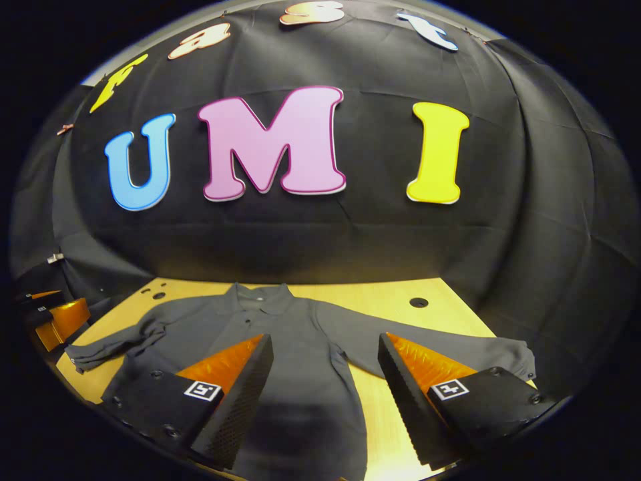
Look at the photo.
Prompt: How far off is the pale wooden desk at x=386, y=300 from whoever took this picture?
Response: It's about 21.1 in away.

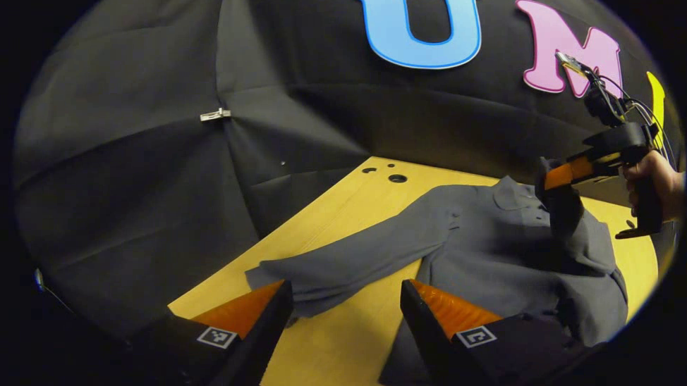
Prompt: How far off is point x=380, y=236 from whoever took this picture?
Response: It's about 15.5 in away.

